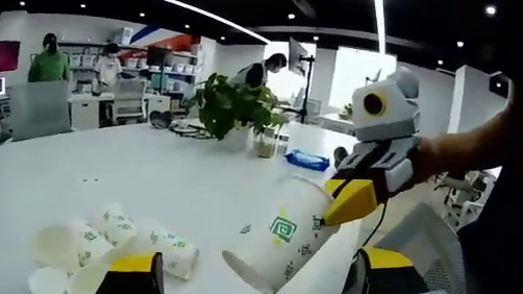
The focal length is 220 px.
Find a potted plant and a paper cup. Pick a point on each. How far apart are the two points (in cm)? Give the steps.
Potted plant: pixel (233, 108), depth: about 81.0 cm
Paper cup: pixel (279, 244), depth: about 13.8 cm
Offset across the image: about 23.9 cm
Depth offset = 81.0 - 13.8 = 67.2 cm
Total distance = sqrt(offset across the image^2 + depth offset^2) = sqrt(23.9^2 + 67.2^2) = 71.3 cm
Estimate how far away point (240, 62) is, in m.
6.303
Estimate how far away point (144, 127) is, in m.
1.076
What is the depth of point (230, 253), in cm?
14.1
